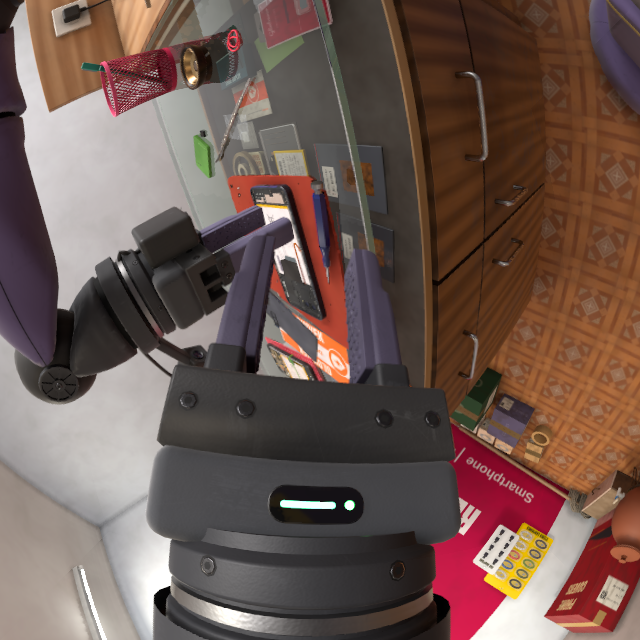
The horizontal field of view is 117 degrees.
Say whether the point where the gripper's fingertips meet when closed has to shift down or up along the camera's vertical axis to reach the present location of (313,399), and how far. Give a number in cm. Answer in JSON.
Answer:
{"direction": "down", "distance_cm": 4.4}

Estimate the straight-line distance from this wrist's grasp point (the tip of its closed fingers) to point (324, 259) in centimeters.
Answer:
16.7

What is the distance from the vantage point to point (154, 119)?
1.17m

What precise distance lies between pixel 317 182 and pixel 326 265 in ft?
0.27

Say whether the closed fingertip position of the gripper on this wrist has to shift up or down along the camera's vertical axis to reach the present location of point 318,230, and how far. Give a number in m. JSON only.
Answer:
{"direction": "up", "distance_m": 0.053}

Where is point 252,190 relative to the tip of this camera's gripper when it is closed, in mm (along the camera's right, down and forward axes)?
(-72, -118, 196)

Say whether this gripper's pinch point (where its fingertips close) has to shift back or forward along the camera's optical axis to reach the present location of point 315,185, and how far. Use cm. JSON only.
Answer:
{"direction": "forward", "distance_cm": 10.9}

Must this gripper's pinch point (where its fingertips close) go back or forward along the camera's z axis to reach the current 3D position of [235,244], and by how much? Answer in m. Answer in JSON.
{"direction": "forward", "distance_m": 0.070}

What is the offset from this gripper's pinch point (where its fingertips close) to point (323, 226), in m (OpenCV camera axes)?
(0.006, -0.055, 0.136)

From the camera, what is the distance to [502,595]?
95.3 centimetres

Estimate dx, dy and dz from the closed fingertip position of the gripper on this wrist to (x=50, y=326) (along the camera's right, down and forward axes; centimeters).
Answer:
(-14.5, 3.0, 0.0)

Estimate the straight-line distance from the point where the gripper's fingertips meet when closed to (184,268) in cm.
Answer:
8.5

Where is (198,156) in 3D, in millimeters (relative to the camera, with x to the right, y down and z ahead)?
(-180, -243, 397)

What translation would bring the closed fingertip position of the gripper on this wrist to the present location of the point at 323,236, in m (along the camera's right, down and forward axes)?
(0.007, -0.048, 0.143)

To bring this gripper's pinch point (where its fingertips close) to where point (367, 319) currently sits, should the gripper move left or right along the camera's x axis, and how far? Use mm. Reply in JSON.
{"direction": "right", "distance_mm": 19}

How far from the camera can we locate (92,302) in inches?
5.84

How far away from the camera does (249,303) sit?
0.10 m

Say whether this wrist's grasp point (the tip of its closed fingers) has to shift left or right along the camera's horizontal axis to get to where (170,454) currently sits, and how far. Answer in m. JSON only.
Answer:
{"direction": "left", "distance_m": 0.027}
